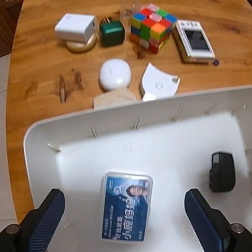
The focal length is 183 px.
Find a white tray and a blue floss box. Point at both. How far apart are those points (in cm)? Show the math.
White tray: at (39, 134), depth ≈ 17.7 cm
Blue floss box: at (127, 209), depth ≈ 20.3 cm
Gap in the image plane ≈ 12.5 cm
Depth gap = 20.3 − 17.7 = 2.6 cm
Distance = √(gap in the image plane² + depth gap²) = √(12.5² + 2.6²) = 12.8 cm
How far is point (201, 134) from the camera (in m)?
0.255
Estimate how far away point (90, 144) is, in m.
0.245
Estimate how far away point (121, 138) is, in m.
0.248
